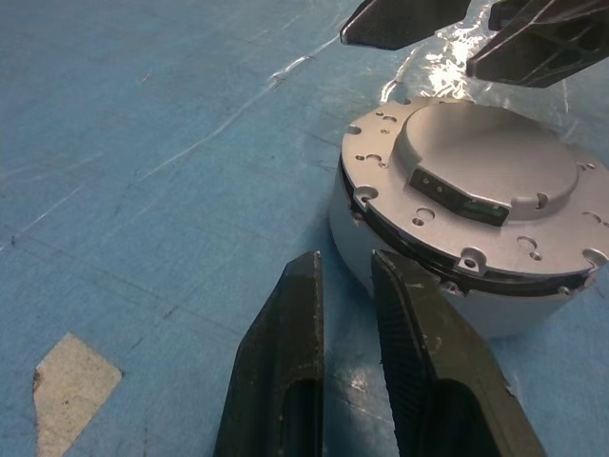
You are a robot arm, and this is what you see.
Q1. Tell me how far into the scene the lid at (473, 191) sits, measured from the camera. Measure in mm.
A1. 100

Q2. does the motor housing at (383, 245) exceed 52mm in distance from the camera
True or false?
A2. True

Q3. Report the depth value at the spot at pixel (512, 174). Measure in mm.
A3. 107

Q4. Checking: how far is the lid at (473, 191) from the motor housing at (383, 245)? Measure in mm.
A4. 28

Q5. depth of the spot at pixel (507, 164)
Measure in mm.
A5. 110

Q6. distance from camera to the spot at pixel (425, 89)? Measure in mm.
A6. 236

